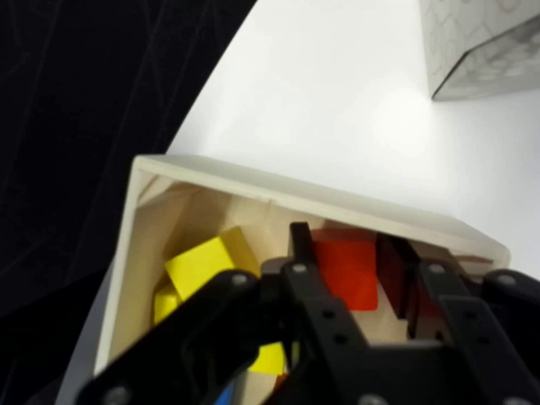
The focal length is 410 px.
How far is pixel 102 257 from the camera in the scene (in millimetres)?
1102

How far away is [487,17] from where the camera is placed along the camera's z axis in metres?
0.105

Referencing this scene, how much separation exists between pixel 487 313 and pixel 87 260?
115.7 cm

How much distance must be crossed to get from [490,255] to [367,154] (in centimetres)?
7.1

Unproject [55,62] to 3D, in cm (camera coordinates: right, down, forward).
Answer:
(-55.5, -36.3, 106.4)

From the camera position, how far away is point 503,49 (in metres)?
0.104

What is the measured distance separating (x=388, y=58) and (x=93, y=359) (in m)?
0.222

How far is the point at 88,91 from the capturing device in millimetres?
1054

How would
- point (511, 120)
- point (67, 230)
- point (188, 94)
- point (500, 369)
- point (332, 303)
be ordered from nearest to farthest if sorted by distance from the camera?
point (500, 369) < point (332, 303) < point (511, 120) < point (188, 94) < point (67, 230)

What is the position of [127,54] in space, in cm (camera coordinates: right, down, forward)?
(-35.5, -36.8, 102.5)

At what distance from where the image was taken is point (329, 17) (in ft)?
0.601

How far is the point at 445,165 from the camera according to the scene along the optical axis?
0.600 ft

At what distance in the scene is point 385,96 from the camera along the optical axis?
18.3 centimetres

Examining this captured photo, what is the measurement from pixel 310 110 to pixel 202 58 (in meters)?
0.885

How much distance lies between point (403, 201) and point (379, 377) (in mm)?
124

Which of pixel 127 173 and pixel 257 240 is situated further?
pixel 127 173

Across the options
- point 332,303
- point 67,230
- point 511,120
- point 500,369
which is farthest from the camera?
point 67,230

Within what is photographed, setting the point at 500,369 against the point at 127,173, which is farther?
the point at 127,173

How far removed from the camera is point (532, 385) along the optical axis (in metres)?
0.073

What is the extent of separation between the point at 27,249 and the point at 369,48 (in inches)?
47.77

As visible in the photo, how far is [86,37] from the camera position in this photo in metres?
1.041

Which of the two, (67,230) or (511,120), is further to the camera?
(67,230)

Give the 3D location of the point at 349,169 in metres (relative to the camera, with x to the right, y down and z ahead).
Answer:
(0.036, -0.015, 0.191)
